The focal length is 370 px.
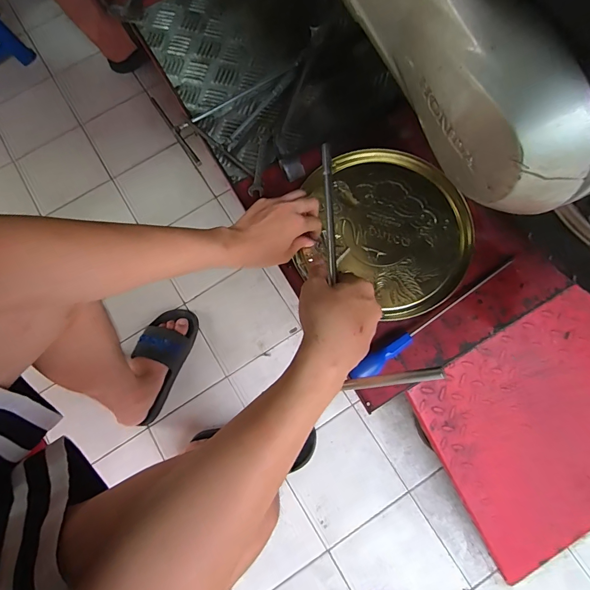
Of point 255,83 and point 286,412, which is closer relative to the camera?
point 286,412

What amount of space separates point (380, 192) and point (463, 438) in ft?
1.51

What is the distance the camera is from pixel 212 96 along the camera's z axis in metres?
0.62

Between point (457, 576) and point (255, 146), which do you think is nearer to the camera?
point (255, 146)

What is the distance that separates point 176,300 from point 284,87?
0.51 meters

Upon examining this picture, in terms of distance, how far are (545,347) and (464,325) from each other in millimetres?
278

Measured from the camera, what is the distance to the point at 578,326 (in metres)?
0.68

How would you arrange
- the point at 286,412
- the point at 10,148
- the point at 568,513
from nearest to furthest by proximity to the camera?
1. the point at 286,412
2. the point at 568,513
3. the point at 10,148

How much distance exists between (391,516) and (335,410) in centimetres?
23.0

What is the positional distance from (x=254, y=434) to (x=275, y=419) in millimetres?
18

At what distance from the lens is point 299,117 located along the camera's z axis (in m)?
0.62

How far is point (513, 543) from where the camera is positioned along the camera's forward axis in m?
0.70

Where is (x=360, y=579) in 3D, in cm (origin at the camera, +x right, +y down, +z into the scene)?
(12.7, 55.0, 71.6)

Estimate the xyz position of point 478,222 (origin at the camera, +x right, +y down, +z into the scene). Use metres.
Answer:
(0.273, -0.109, 0.554)

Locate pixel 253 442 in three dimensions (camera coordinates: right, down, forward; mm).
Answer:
(-29, 104, 262)

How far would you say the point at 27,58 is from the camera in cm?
109.8

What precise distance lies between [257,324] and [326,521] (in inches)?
17.05

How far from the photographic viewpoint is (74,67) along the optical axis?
106.7 cm

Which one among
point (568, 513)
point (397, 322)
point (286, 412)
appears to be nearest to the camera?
point (286, 412)

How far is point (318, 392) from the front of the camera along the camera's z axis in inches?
10.65

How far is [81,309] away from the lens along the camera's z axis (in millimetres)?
452

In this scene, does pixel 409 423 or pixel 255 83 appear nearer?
pixel 255 83

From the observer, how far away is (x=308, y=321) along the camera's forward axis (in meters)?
0.30
